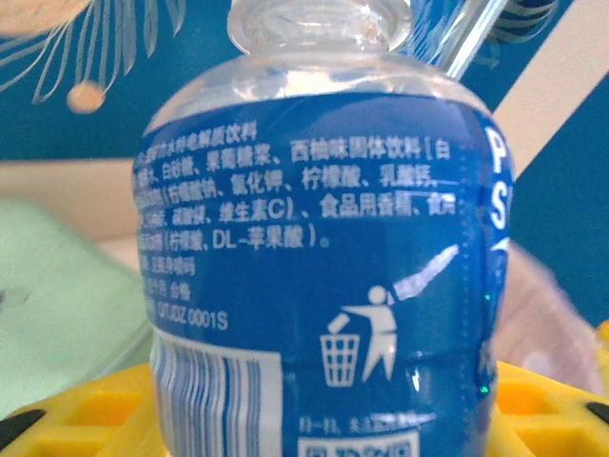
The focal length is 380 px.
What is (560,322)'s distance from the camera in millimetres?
648

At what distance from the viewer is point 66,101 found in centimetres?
41.8

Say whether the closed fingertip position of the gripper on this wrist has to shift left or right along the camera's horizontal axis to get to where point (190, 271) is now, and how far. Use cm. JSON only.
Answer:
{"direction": "left", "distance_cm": 1.9}

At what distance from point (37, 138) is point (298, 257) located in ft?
1.64

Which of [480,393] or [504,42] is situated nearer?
[480,393]

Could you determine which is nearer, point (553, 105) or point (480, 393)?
point (480, 393)

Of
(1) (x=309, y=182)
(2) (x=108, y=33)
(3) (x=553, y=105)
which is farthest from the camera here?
(3) (x=553, y=105)

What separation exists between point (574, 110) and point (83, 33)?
0.70 meters

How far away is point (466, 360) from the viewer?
0.187 ft

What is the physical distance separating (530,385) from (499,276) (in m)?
0.03

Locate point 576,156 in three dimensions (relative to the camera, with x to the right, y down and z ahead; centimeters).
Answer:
(44.5, -11.7, 60.8)

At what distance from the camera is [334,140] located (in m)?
0.05

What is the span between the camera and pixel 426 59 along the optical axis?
703 millimetres

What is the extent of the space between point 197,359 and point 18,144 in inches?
19.40

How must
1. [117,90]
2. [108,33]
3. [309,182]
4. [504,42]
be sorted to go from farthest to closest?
[504,42] > [117,90] > [108,33] > [309,182]

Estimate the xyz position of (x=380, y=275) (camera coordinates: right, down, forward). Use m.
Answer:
(0.010, 0.006, 0.051)

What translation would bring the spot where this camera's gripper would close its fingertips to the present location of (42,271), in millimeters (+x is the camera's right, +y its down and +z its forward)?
(-278, 11, 296)

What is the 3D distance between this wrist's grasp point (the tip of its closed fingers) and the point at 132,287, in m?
0.37

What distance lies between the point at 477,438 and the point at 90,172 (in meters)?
0.55

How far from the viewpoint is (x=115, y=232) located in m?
0.58

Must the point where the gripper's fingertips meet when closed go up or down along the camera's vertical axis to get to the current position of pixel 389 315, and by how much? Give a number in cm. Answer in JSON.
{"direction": "up", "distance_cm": 2.3}

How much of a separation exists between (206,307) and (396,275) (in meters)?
0.03

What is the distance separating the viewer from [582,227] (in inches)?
24.10

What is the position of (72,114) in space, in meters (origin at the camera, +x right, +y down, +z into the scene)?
(-0.271, -0.132, 0.432)

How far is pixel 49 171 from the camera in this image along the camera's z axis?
1.512ft

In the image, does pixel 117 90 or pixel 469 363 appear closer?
pixel 469 363

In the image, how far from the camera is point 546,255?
0.66m
